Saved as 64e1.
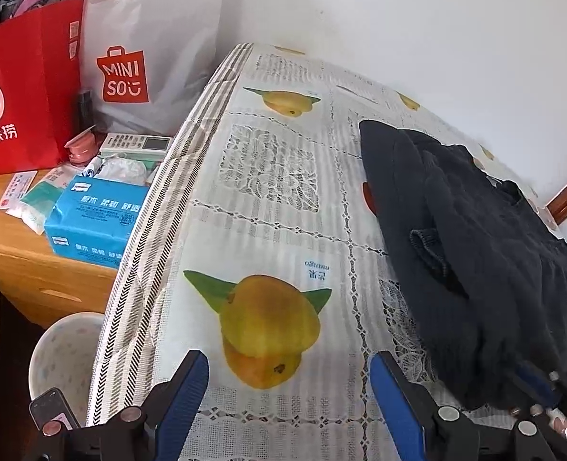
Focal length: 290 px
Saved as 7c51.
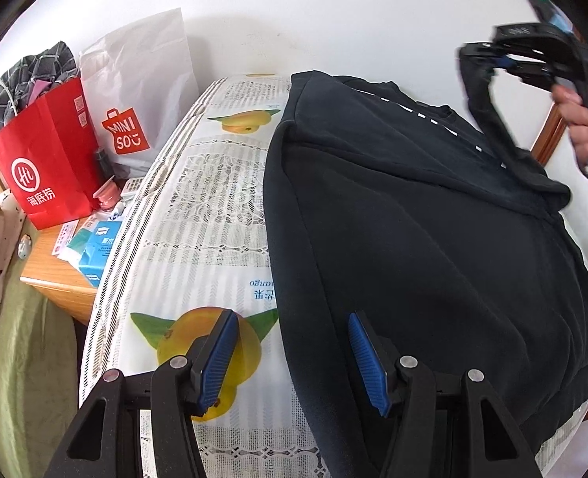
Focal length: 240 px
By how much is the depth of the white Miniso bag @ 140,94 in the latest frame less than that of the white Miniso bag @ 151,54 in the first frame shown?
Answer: 4.9 centimetres.
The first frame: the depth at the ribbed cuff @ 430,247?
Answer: 18.5 centimetres.
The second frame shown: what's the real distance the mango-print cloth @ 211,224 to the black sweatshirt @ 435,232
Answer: 17.2 centimetres.
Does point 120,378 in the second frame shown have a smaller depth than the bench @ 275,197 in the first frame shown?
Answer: Yes.
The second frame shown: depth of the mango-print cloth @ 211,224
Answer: 16.0 centimetres.
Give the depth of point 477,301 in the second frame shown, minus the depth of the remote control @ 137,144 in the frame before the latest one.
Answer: -28.0 centimetres.
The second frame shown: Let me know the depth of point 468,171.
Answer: 25.0 centimetres.
